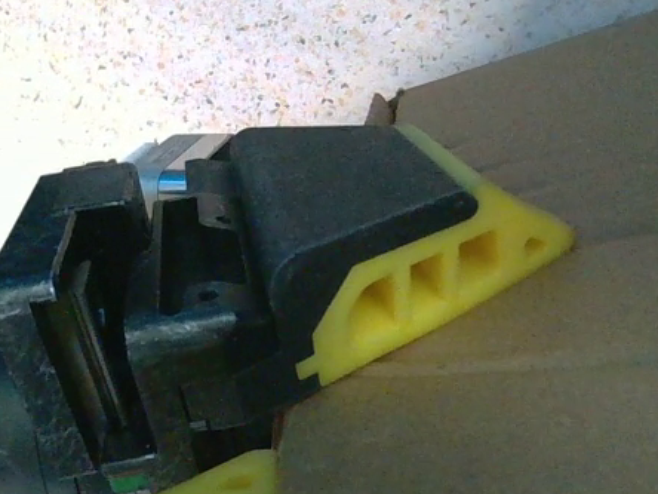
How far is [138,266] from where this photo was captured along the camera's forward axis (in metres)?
0.091

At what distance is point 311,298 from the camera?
82mm

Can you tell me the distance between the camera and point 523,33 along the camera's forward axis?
0.804ft

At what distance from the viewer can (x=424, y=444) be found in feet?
0.239

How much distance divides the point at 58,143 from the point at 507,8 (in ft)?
0.805

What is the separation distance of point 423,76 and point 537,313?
0.614ft

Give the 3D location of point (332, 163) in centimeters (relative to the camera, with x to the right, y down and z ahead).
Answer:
(0.0, -1.5, 10.7)

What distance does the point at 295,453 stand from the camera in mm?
78

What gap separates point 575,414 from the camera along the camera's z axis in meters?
0.070

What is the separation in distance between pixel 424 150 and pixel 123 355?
0.064m

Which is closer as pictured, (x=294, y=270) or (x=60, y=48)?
(x=294, y=270)

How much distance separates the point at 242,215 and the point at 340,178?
20 mm

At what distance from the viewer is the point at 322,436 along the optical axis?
8.0 centimetres

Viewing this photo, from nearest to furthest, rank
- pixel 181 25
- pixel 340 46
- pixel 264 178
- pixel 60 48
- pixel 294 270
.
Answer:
pixel 294 270
pixel 264 178
pixel 340 46
pixel 181 25
pixel 60 48

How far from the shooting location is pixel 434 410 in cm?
7.8

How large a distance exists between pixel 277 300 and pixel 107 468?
1.46 inches

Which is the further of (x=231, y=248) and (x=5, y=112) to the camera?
(x=5, y=112)

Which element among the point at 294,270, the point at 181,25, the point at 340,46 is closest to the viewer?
the point at 294,270

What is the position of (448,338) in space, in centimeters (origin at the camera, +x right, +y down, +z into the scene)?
(1.9, 1.5, 9.4)

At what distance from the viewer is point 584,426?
0.222 feet

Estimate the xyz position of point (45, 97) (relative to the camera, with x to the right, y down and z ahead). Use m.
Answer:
(-0.166, -0.088, 0.328)

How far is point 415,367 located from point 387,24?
21.0 cm

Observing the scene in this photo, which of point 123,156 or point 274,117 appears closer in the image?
point 274,117
